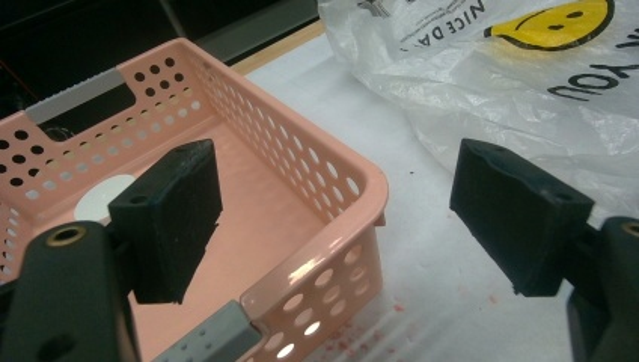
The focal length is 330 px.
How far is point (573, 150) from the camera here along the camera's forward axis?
8.12 inches

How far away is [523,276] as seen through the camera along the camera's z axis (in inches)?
3.17

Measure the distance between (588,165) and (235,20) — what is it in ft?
5.655

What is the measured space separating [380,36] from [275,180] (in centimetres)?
18.6

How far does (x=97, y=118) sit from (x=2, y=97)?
356mm

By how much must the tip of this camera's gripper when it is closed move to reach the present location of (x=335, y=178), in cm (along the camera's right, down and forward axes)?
(0.2, 0.3, 4.5)

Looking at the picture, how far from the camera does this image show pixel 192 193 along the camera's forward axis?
0.289 ft

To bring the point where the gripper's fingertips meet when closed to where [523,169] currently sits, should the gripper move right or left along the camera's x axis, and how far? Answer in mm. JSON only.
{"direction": "right", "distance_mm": 48}

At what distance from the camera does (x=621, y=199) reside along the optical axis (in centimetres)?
17.6

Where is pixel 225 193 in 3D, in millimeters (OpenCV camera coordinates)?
(-75, 10, 257)

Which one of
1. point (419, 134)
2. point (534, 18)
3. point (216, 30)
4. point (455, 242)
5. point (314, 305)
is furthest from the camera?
point (216, 30)

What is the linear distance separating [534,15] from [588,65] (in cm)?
7.9

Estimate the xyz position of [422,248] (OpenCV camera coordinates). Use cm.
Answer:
(5.8, 3.8, 18.6)

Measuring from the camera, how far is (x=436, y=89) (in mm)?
274

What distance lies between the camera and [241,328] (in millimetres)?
94

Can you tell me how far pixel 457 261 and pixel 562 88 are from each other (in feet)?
0.567

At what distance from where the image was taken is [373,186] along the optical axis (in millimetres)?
119

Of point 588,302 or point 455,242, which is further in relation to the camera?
point 455,242

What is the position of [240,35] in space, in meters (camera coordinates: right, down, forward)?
(-0.403, -0.738, 1.647)

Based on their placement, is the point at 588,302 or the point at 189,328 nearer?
the point at 588,302

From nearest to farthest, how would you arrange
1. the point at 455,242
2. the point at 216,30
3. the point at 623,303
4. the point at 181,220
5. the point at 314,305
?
the point at 623,303, the point at 181,220, the point at 314,305, the point at 455,242, the point at 216,30

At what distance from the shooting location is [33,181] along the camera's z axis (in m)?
0.286

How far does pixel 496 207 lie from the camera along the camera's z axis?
0.287 feet

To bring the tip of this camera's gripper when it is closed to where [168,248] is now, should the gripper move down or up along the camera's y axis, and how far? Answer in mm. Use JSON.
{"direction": "down", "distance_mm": 20}

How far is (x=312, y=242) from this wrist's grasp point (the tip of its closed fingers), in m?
0.026

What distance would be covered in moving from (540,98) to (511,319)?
175 millimetres

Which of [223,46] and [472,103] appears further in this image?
[223,46]
